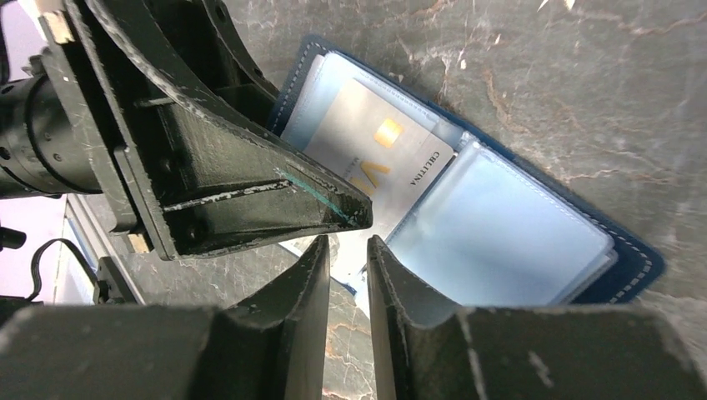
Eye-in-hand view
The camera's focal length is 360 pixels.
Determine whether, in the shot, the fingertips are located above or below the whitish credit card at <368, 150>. Below.
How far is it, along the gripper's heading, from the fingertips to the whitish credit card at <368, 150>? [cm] 3.5cm.
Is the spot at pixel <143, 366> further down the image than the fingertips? Yes.
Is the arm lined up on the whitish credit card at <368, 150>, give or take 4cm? Yes.
